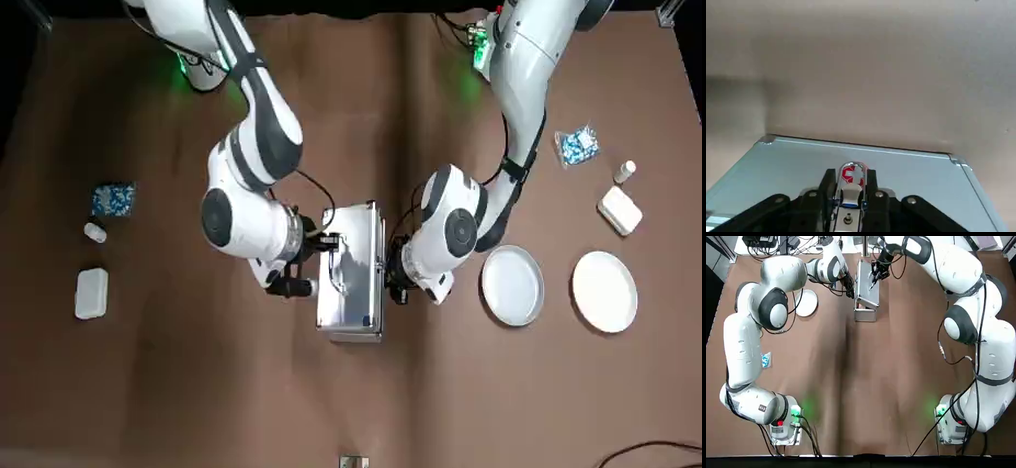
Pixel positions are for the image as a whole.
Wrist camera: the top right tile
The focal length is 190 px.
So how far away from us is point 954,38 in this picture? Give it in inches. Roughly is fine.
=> 7
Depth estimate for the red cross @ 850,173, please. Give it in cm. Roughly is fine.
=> 18
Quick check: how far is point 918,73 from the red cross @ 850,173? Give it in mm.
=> 117
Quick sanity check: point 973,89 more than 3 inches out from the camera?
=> yes
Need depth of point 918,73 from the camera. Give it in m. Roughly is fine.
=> 0.18
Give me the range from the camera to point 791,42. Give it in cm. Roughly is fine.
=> 18
